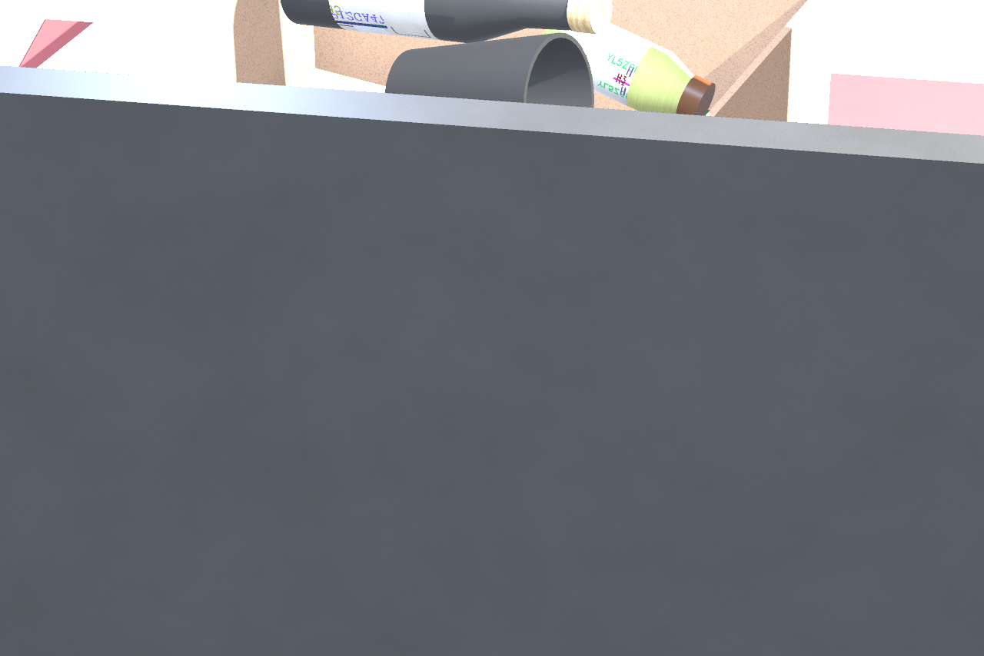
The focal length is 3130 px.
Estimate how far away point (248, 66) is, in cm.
218.2
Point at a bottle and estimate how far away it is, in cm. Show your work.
Location: (642, 73)
Opposite edges: (612, 98), (641, 37)
Apparent size = sqrt((641 - 612)^2 + (98 - 37)^2) = 68 px
Real size ≈ 4.4 cm
Distance = focal length * real size / apparent size = 3130 * 4.4 / 68 = 202.5 cm
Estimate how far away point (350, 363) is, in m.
1.25
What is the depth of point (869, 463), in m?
1.24
